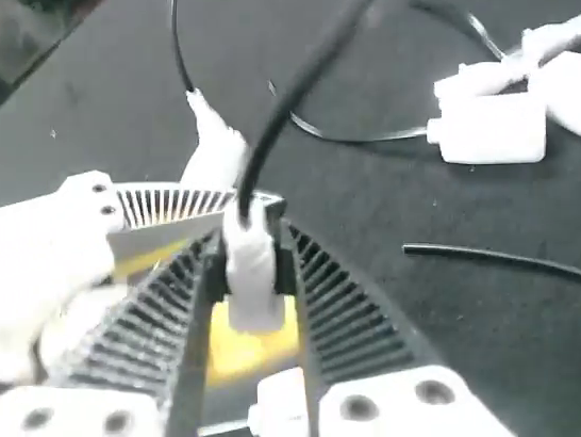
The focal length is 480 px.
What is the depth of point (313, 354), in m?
0.089
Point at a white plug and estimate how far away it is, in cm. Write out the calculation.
Location: (256, 308)
Opposite edges: (225, 268), (276, 264)
Apparent size = √((276 − 225)² + (268 − 264)²) = 51 px
Real size ≈ 1.3 cm
Depth = focal length × real size / apparent size = 480 × 1.3 / 51 = 12.2 cm
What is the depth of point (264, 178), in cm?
31.5
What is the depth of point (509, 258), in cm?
21.8
